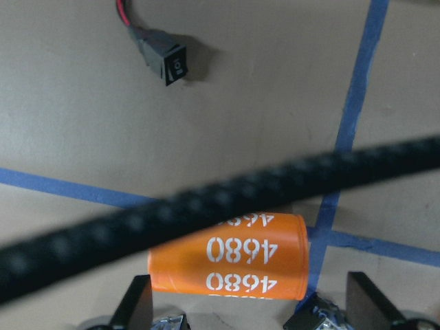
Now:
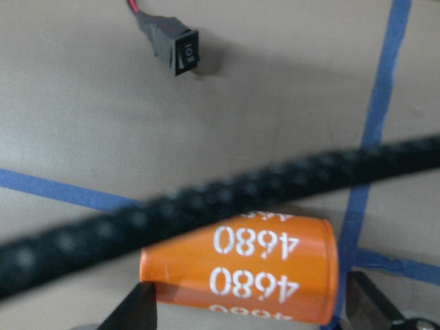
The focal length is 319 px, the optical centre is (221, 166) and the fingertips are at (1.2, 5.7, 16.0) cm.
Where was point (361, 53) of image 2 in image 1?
[339, 56]
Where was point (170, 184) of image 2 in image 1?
[167, 181]
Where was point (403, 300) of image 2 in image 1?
[371, 272]
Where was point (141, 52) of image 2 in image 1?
[134, 62]
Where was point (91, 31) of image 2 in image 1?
[86, 43]
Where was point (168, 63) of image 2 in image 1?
[159, 74]
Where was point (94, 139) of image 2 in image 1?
[96, 142]
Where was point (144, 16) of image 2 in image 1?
[135, 31]
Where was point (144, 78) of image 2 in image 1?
[139, 86]
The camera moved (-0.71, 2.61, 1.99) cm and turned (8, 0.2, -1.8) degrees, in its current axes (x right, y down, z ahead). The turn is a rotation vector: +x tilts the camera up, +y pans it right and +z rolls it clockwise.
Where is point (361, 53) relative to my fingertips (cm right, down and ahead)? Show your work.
Same point in image 1: (339, 56)
Lens distortion: small
Without the rotation = (339, 56) rotated by (-8, -0.2, 1.8) degrees = (336, 107)
Parallax in y = 107 - 53 = 54 px
Pixels from centre = 107 - 166 = -59 px
Depth = (focal length × move down - pixels from centre × move ahead) / parallax = (319 × 2.61 - (-59) × 1.99) / 54 = (832.59 - (-117.41)) / 54 = 950 / 54 = 17.6 cm
Right of the camera = (x - centre x) × depth / focal length = (361 - 221) × 17.6 / 319 = 7.7 cm
Down from the camera = (y - centre y) × depth / focal length = (53 - 166) × 17.6 / 319 = -6.2 cm
From the fingertips = (right, down, depth) - fingertips = (7.7, -6.2, 17.6) - (1.2, 5.7, 16.0) = (6.5, -11.9, 1.6) cm
Between the fingers? no
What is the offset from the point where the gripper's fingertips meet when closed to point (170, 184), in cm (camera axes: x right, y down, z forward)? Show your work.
Same point in image 1: (167, 181)
Lens distortion: small
Without the rotation = (167, 181) rotated by (-8, -0.2, 1.8) degrees = (164, 224)
Parallax in y = 224 - 184 = 40 px
Pixels from centre = 224 - 166 = 58 px
Depth = (focal length × move down - pixels from centre × move ahead) / parallax = (319 × 2.61 - 58 × 1.99) / 40 = (832.59 - 115.42) / 40 = 717.17 / 40 = 17.9 cm
Right of the camera = (x - centre x) × depth / focal length = (170 - 221) × 17.9 / 319 = -2.9 cm
Down from the camera = (y - centre y) × depth / focal length = (184 - 166) × 17.9 / 319 = 1.0 cm
From the fingertips = (right, down, depth) - fingertips = (-2.9, 1.0, 17.9) - (1.2, 5.7, 16.0) = (-4.1, -4.7, 1.9) cm
Between the fingers? no
